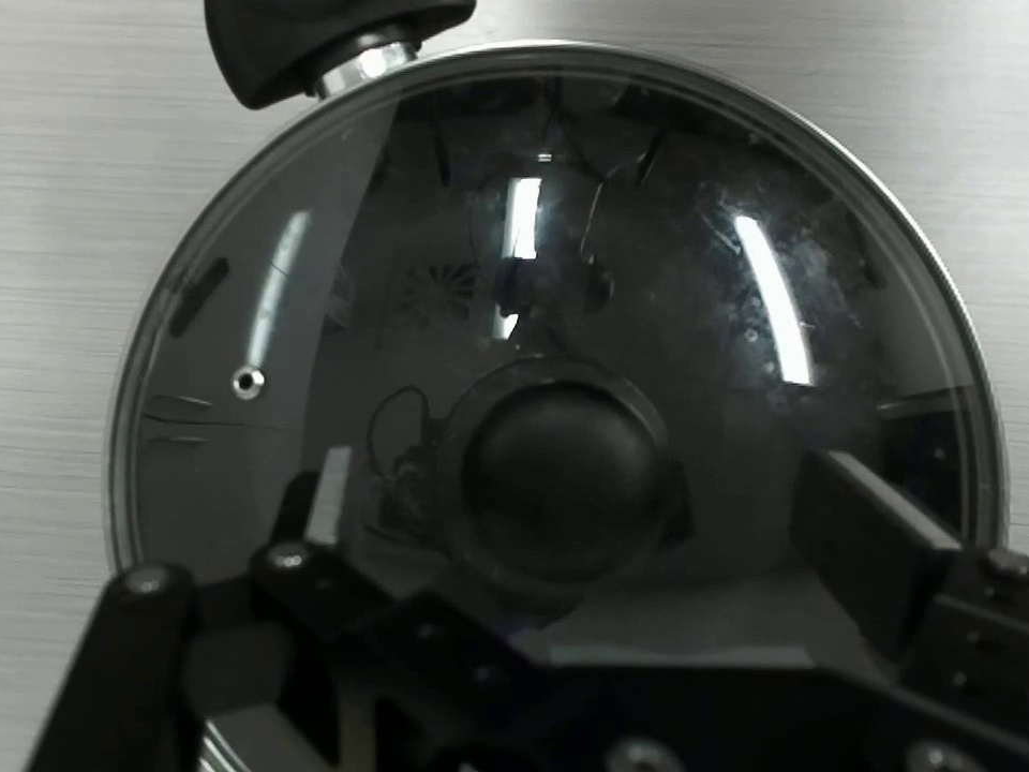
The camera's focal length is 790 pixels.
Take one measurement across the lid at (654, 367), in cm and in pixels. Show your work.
True size ≈ 23.4 cm
Endpoints: (168, 265), (998, 440)
Size in pixels = √((998 − 168)² + (440 − 265)²) = 848 px
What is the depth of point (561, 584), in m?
0.176
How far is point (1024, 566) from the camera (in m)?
0.115
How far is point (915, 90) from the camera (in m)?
0.331
